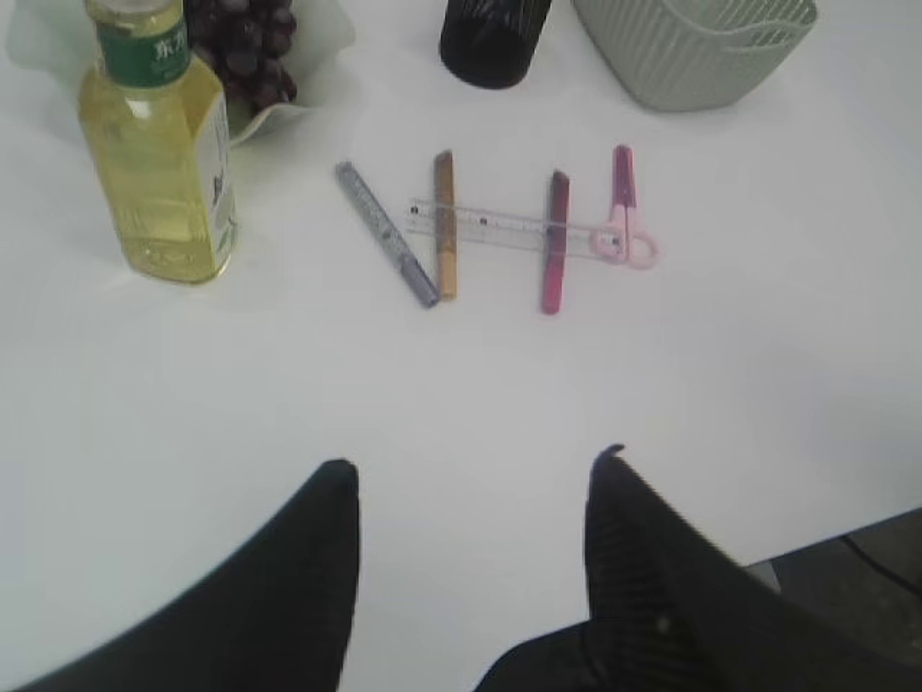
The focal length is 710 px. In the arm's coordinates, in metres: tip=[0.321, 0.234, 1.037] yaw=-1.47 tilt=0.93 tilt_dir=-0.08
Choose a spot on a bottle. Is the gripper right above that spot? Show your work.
Bottle: at (151, 101)
Spot straight below the gripper: (335, 670)
Error right in the image ~ -0.119 m
Error up in the image ~ 0.224 m
Image right, in the arm's axes = (cos(yaw), sin(yaw)) = (cos(-1.47), sin(-1.47)) = (0.101, -0.995)
Image up, in the arm's axes = (-sin(yaw), cos(yaw)) = (0.995, 0.101)
Move = error right * image right + error up * image up = -0.119 * (0.101, -0.995) + 0.224 * (0.995, 0.101) = (0.211, 0.141) m
Goal = tip + move = (0.321, 0.234) + (0.211, 0.141) = (0.532, 0.375) m
Length of the move = sqrt(0.211**2 + 0.141**2) = 0.254 m
Lined up (within 0.02 m)? 0.254 >= 0.02, so no
